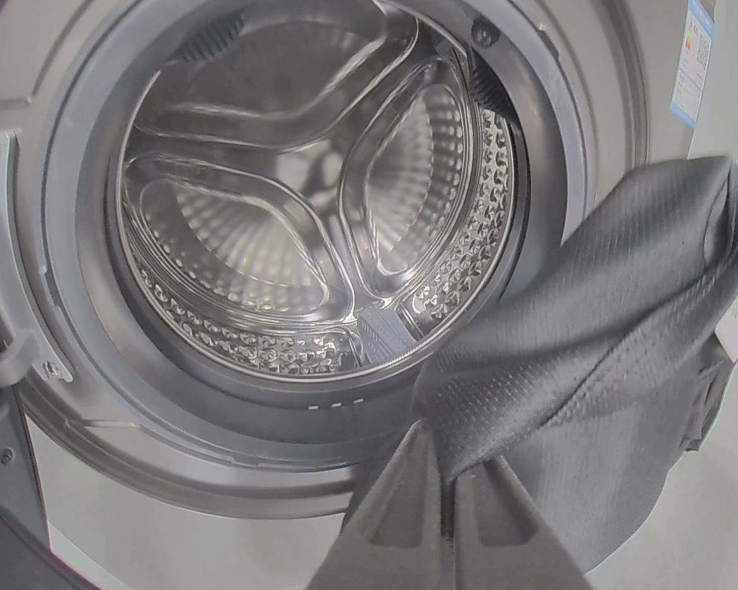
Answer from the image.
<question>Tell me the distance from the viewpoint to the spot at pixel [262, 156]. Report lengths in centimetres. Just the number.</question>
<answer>39.2</answer>
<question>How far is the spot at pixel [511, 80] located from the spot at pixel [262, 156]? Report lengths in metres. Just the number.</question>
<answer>0.323</answer>
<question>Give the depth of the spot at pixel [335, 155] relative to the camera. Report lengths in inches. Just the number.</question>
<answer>16.2</answer>
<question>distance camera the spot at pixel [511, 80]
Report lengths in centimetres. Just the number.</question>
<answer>16.1</answer>
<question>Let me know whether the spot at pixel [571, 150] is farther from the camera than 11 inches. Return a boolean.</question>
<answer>False</answer>
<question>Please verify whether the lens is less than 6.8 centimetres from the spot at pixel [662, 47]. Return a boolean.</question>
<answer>False</answer>
